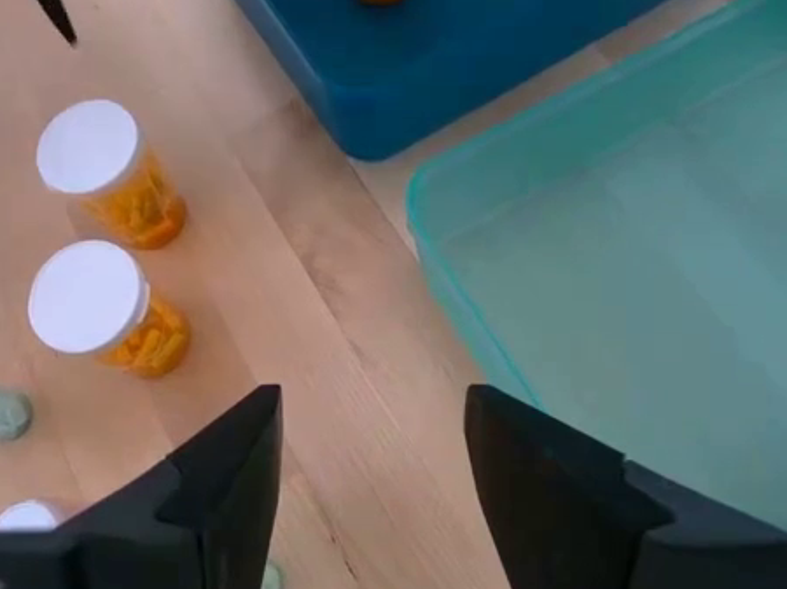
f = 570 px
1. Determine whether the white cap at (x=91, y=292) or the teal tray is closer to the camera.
The white cap sits closer.
